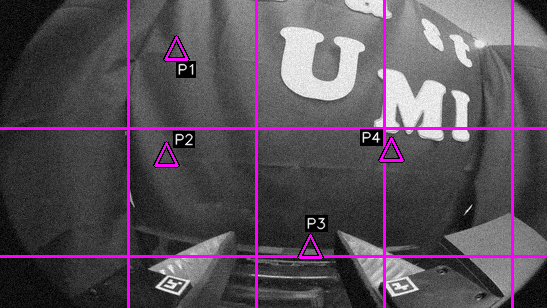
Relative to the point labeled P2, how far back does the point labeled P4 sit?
13.2 cm

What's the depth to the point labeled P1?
50.5 cm

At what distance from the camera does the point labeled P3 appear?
75.2 cm

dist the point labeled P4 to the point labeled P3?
56.8 cm

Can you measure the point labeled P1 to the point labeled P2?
39.3 cm

